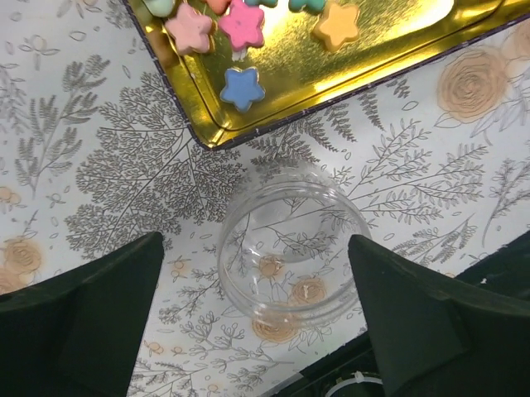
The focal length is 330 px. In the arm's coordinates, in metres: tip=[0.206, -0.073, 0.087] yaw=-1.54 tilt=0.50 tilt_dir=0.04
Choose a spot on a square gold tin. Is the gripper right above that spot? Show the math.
Square gold tin: at (403, 32)
Spot straight below the gripper: (257, 187)
Offset right in the image ~ 0.079 m
Offset up in the image ~ 0.093 m
Image right, in the arm's axes = (cos(yaw), sin(yaw)) = (cos(-1.54), sin(-1.54)) = (0.031, -1.000)
Image up, in the arm's axes = (-sin(yaw), cos(yaw)) = (1.000, 0.031)
Move = offset right * image right + offset up * image up = 0.079 * (0.031, -1.000) + 0.093 * (1.000, 0.031) = (0.095, -0.076) m
Goal = tip + move = (0.206, -0.073) + (0.095, -0.076) = (0.301, -0.149) m
Length of the move = sqrt(0.095**2 + (-0.076)**2) = 0.122 m
Lined up (within 0.02 m)? 0.122 >= 0.02, so no
